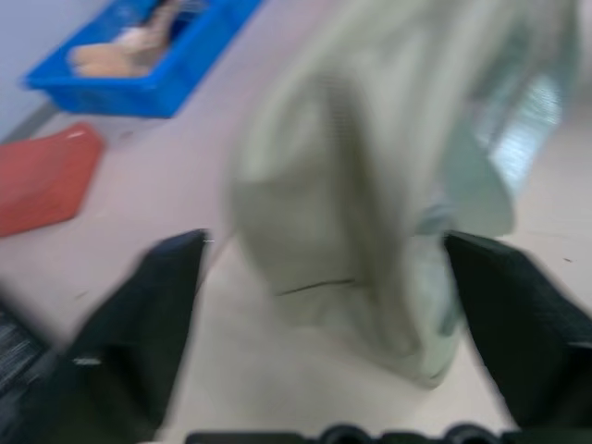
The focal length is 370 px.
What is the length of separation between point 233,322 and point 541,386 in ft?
0.685

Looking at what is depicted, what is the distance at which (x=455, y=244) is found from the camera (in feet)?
0.322

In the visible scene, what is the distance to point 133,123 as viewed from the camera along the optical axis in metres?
0.455

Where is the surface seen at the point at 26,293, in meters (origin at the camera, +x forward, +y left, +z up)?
(0.332, 0.251, -0.064)

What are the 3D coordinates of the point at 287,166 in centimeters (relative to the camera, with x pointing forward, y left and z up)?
(10.5, 0.3, 1.6)

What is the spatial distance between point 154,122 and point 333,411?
38.6cm

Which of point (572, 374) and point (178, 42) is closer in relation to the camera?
point (572, 374)

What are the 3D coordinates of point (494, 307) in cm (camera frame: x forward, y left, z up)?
(8.0, -4.4, -1.8)

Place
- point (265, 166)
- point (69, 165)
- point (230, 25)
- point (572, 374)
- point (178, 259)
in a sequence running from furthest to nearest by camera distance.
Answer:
point (230, 25) > point (69, 165) > point (265, 166) > point (178, 259) > point (572, 374)

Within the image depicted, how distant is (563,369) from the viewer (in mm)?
62

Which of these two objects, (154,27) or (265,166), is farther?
(154,27)

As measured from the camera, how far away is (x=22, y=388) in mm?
232

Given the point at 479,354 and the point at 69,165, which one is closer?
the point at 479,354

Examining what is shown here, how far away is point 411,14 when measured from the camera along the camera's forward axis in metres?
0.127

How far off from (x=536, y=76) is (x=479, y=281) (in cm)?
16.0

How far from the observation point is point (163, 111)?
0.426 meters

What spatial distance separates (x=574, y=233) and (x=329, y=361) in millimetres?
166

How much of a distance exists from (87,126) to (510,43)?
427 millimetres

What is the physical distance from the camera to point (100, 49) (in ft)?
1.485

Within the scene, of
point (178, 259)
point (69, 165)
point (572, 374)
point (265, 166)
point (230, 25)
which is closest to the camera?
point (572, 374)

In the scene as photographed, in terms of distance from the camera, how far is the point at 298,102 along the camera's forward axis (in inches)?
3.97

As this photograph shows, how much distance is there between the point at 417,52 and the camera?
0.391 ft

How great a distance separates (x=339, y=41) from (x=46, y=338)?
0.282 metres
